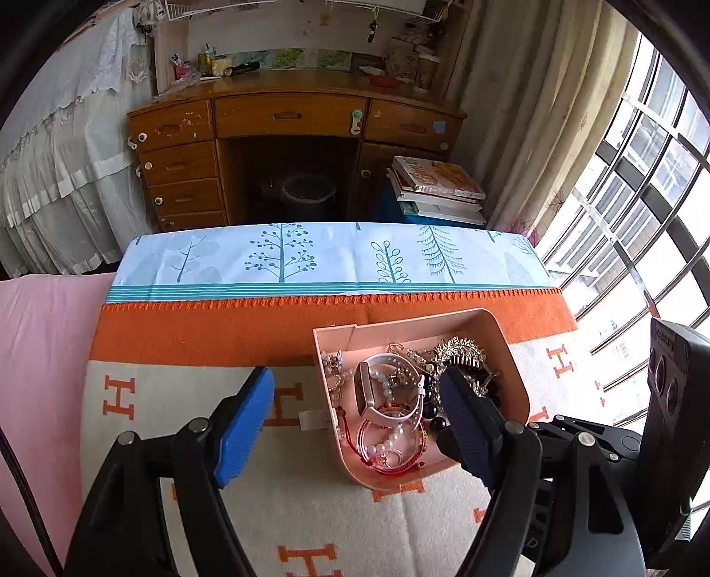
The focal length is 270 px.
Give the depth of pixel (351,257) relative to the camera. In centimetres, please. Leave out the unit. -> 32.9
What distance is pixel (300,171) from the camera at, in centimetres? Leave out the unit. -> 117.6
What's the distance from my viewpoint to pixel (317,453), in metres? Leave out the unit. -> 0.200
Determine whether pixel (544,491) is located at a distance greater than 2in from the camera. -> Yes
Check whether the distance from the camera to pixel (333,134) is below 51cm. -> No
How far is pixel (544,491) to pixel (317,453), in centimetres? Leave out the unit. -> 17.4
